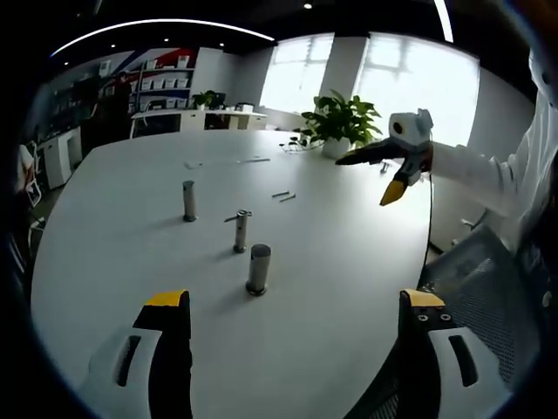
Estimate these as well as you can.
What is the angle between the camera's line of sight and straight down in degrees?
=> 59
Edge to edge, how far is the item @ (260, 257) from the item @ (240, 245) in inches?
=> 2.1
